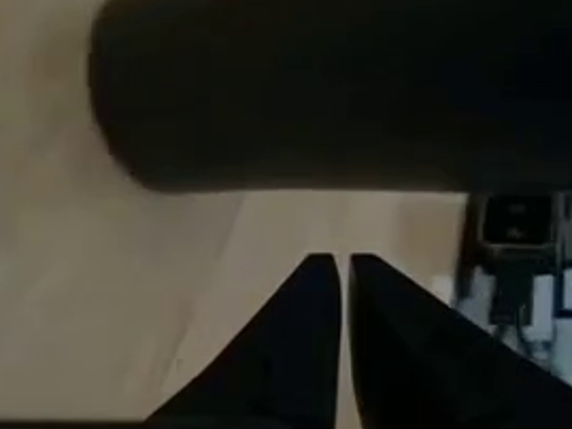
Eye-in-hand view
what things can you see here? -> a big dark rounded object, two black gripper fingers, a pale wooden-looking surface and some dark and whitish items at the right edge.
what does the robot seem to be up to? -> maybe reaching for the dark rounded object
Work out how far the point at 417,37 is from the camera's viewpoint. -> 11.9 cm
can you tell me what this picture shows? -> it's a dim, blurry close-up of two black gripper fingers over a light tan surface, with a large dark rounded object across the top and some cluttered dark and white items on the right.
